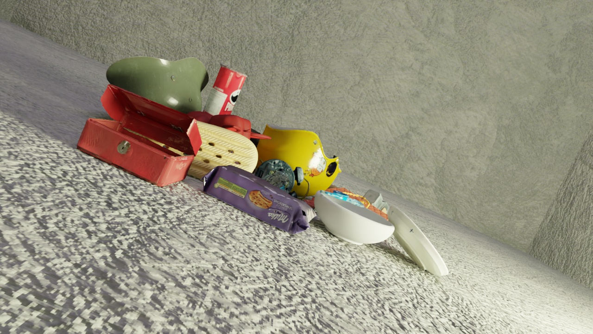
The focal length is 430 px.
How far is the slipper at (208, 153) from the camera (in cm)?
84.3
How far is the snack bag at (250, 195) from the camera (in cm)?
76.3
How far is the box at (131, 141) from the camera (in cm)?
71.0
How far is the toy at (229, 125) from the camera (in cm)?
96.5
